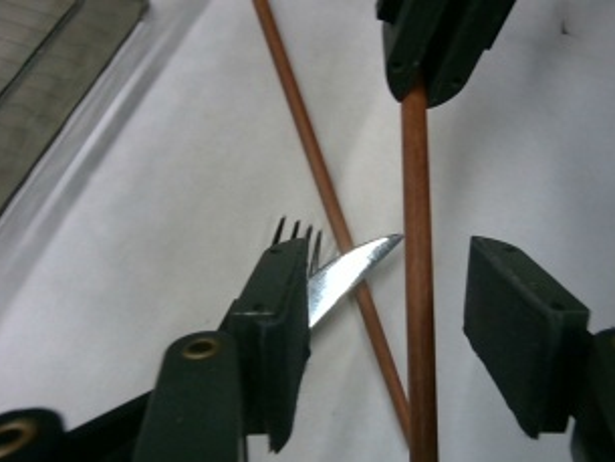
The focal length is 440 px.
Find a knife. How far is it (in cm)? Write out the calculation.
Location: (355, 269)
Opposite edges: (335, 260), (358, 283)
Size in the image = sqrt((358 - 335)^2 + (283 - 260)^2) = 33 px
True size: about 1.2 cm
Depth = focal length * true size / size in the image = 440 * 1.2 / 33 = 16.0 cm
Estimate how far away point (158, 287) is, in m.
0.165
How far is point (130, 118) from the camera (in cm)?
19.4
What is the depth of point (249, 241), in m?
0.173
